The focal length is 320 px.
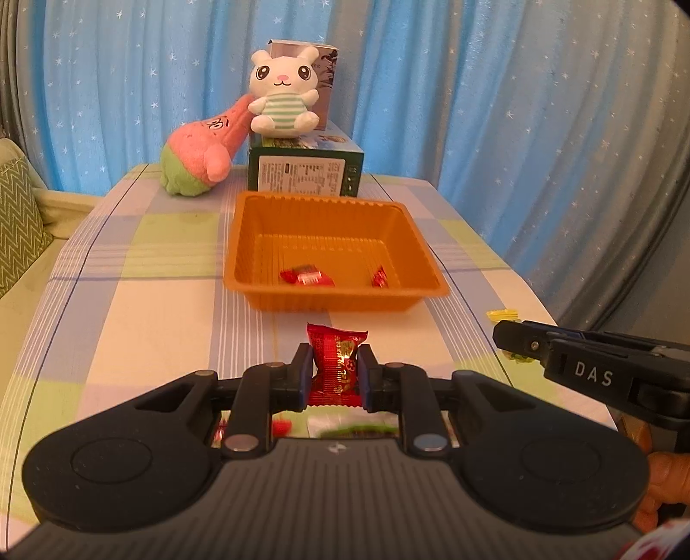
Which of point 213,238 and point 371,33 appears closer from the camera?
point 213,238

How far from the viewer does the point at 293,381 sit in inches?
3.77

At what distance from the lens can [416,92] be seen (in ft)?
2.478

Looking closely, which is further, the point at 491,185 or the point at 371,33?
the point at 491,185

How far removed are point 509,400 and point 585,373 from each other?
6.6 centimetres

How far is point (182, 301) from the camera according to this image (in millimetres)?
382

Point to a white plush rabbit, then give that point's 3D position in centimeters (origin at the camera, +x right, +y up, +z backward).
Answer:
(283,94), at (-9.2, 30.5, -48.8)

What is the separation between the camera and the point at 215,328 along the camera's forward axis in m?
0.360

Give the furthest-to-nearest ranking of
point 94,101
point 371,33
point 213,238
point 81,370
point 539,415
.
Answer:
1. point 94,101
2. point 371,33
3. point 213,238
4. point 81,370
5. point 539,415

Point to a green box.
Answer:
(306, 172)

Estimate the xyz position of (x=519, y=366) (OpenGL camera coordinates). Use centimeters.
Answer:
(25.5, -13.1, -38.4)

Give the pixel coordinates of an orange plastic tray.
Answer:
[255, 241]

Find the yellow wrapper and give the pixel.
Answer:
(500,314)

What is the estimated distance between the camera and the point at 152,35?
24.17 inches

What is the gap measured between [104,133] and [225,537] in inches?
49.34

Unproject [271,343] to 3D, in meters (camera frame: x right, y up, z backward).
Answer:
(-0.075, -0.081, -0.360)

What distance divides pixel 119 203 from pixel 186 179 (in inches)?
6.18

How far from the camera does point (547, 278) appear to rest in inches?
42.36

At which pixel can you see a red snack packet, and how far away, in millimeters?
[335,366], 134 millimeters

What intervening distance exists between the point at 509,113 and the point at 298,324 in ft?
2.713

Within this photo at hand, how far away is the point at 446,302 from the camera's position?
1.533 feet

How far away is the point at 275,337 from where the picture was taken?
1.209 ft
